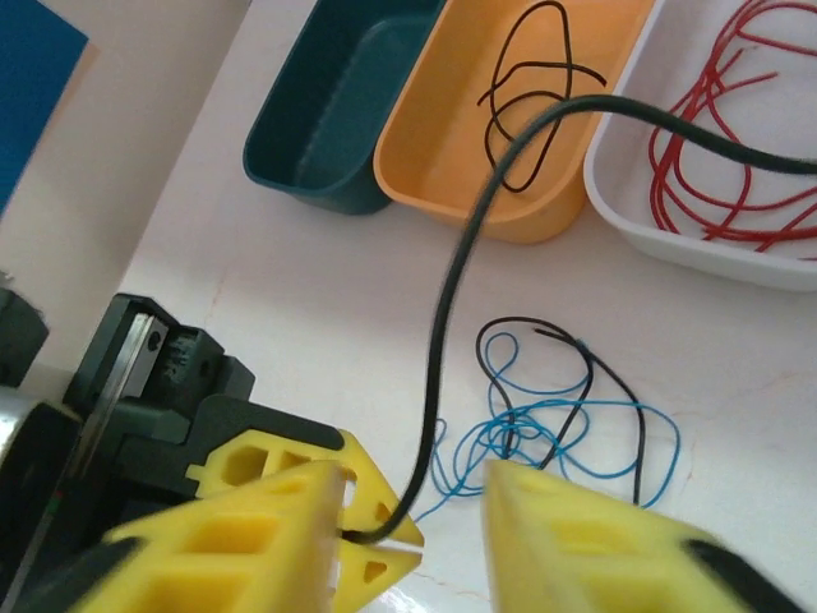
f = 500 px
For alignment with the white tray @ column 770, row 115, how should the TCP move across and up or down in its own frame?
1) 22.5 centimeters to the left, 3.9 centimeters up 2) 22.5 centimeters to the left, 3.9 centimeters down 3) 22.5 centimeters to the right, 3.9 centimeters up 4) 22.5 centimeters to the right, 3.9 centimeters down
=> 3
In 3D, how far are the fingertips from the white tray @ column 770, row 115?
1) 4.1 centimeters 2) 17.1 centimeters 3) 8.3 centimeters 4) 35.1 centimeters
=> 4
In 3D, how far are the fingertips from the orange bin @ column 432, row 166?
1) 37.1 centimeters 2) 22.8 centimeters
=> 1
